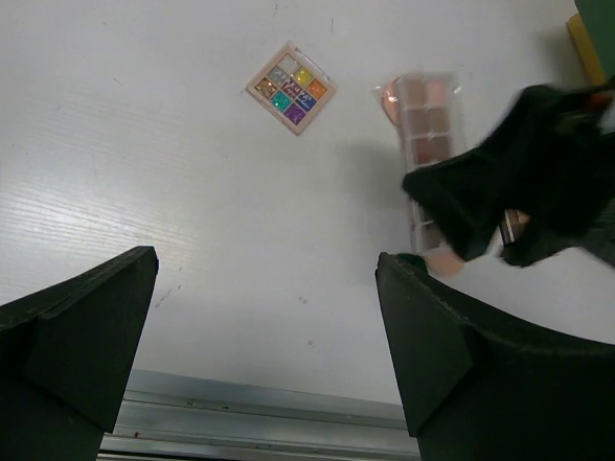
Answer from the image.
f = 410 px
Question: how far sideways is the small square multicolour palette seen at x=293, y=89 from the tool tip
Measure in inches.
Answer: 0.7 in right

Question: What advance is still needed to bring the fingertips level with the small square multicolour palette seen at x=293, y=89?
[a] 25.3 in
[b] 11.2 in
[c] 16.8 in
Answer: b

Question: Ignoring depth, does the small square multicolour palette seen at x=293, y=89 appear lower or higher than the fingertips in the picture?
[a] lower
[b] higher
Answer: b

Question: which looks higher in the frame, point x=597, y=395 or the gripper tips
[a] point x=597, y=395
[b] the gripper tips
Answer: b

